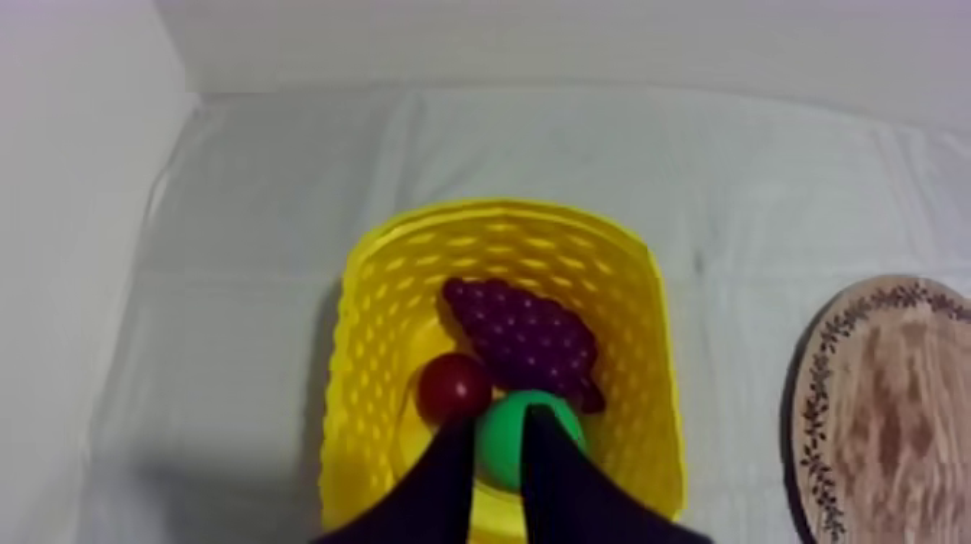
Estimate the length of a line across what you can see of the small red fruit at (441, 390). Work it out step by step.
Physical size: about 5.3 cm
Opposite edges: (414, 400), (487, 374)
Size in pixels = sqrt((487 - 414)^2 + (400 - 374)^2) = 77 px
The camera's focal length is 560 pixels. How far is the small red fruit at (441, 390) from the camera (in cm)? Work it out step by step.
Depth = focal length * physical size / size in pixels = 560 * 5.3 / 77 = 38.5 cm
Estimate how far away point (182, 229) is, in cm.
47.3
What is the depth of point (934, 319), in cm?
40.3
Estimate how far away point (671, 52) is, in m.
0.503
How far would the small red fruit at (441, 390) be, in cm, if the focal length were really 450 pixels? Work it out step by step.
Depth = focal length * physical size / size in pixels = 450 * 5.3 / 77 = 31.0 cm
